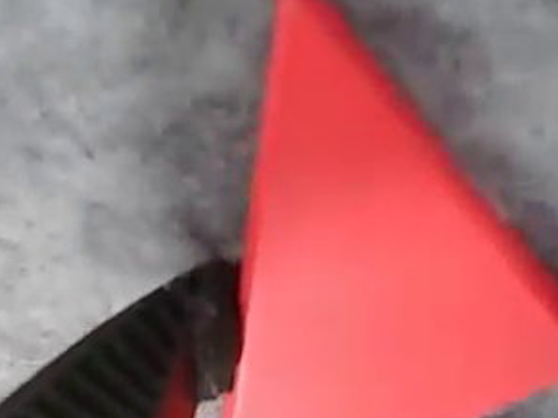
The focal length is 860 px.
### distance from camera to the point at (140, 336), in centimetres?
10.9 cm

### depth from camera for the red triangle seen at (369, 248)
Answer in centimetres.
10.9 cm

### Estimate how far from the lens the point at (271, 4) is. Answer in centimetres.
9.1 cm

### depth from camera for the point at (311, 300)
Answer in centimetres.
11.2 cm

### Give me the range from the camera to the point at (547, 152). Answer in centimetres.
10.3 cm

### Can you tell how far the point at (46, 106) is from the camera, in centimetres?
10.0 cm

### Need depth of the point at (380, 363) from the camera. Answer in centimetres.
11.7 cm

